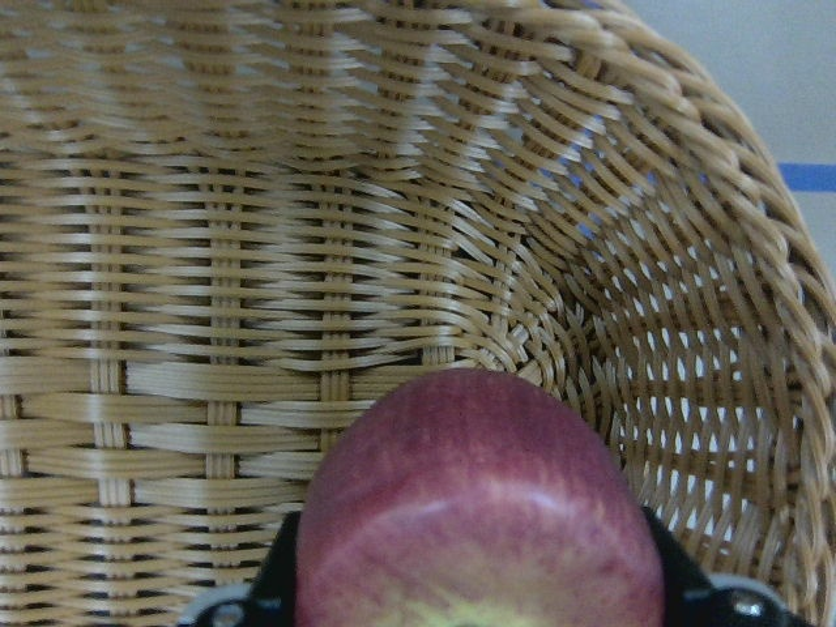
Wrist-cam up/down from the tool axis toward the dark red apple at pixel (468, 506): up
